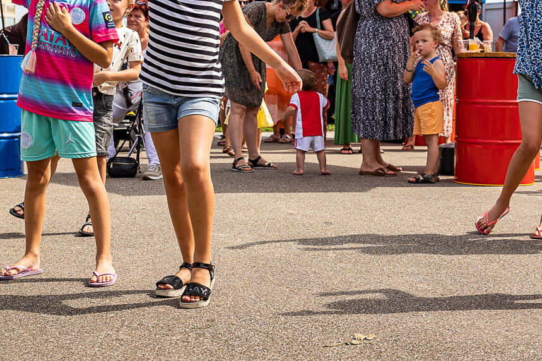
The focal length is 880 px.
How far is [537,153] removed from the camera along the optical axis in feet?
19.0

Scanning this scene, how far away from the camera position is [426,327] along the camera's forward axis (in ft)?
12.7

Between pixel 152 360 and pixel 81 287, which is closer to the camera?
pixel 152 360

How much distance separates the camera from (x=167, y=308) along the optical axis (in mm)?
4222

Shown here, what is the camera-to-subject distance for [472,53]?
8.01 meters

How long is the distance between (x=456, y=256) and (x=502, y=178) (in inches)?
126

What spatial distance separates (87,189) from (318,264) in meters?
1.36

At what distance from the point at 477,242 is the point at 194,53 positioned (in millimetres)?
2461

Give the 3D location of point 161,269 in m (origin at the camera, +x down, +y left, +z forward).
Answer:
(0.49, 0.61, 5.01)

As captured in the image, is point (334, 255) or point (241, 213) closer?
point (334, 255)

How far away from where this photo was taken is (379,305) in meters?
4.22

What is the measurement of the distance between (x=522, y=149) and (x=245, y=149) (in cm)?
646

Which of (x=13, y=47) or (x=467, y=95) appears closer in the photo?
(x=467, y=95)

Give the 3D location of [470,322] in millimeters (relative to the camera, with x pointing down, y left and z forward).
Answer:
(634, -888, 3922)

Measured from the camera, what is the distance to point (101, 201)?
15.5ft

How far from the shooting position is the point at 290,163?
33.7ft

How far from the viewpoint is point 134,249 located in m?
5.53

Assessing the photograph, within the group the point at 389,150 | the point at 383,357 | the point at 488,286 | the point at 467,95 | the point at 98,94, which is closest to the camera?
the point at 383,357

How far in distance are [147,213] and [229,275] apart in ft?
6.92

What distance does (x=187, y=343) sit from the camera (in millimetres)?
3687

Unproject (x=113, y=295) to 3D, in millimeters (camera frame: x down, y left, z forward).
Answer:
(562, 767, 4450)

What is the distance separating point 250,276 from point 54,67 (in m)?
1.52

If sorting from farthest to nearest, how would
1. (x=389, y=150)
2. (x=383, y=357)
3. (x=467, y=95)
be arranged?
(x=389, y=150) → (x=467, y=95) → (x=383, y=357)
